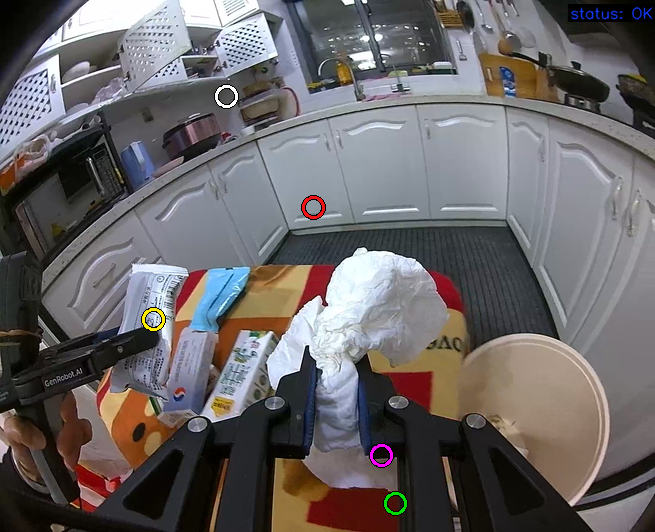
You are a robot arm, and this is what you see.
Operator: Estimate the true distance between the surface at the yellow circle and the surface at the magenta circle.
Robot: 202mm
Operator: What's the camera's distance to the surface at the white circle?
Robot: 1333mm
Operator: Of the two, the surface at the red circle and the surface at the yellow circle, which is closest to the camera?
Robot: the surface at the yellow circle
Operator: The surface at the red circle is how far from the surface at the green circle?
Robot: 1529mm
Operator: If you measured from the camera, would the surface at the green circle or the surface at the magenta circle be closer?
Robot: the surface at the magenta circle
